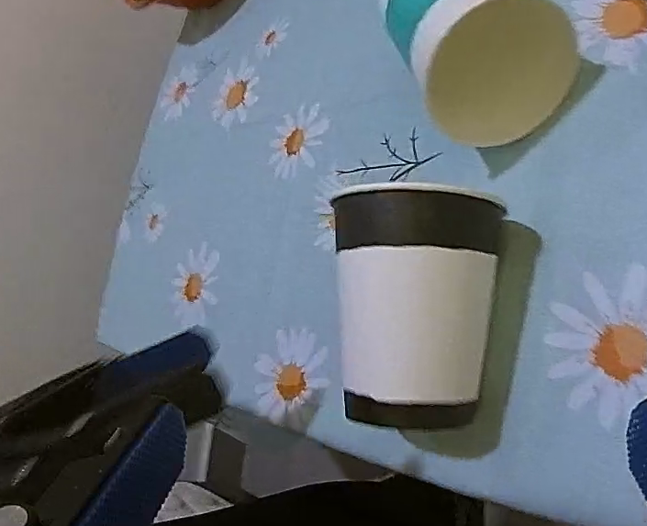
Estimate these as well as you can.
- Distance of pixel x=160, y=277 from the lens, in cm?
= 45.8
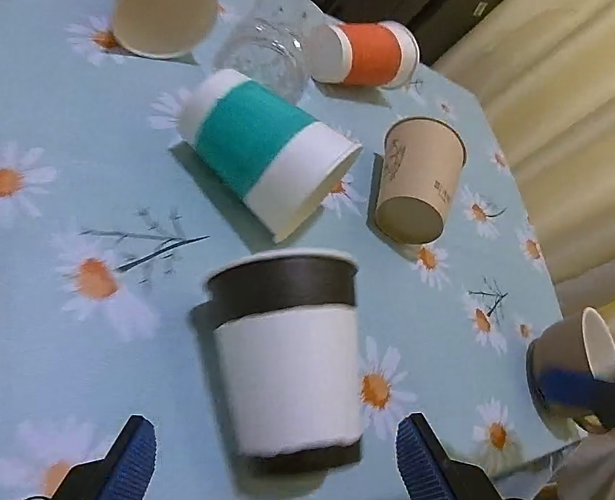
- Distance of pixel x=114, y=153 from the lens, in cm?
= 24.0
